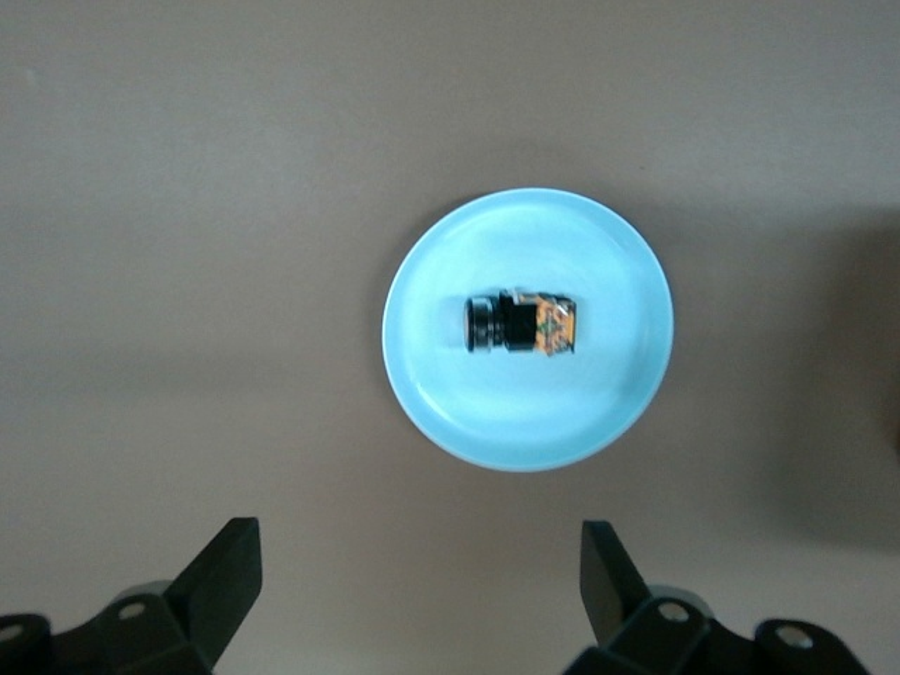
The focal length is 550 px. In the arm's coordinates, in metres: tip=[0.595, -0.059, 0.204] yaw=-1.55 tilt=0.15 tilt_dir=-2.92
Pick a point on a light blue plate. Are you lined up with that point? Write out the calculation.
Light blue plate: pixel (532, 411)
Going straight down, the gripper lands at: (429, 364)
Error right in the image ~ 0.070 m
Error up in the image ~ -0.036 m
Image right, in the arm's axes = (cos(yaw), sin(yaw)) = (cos(-1.55), sin(-1.55)) = (0.021, -1.000)
Image up, in the arm's axes = (-sin(yaw), cos(yaw)) = (1.000, 0.021)
Move = error right * image right + error up * image up = 0.070 * (0.021, -1.000) + (-0.036) * (1.000, 0.021) = (-0.035, -0.071) m
New position = tip + move = (0.595, -0.059) + (-0.035, -0.071) = (0.560, -0.130) m
Distance to move = sqrt((-0.035)**2 + (-0.071)**2) = 0.079 m
Lined up (within 0.02 m)? 0.079 >= 0.02, so no
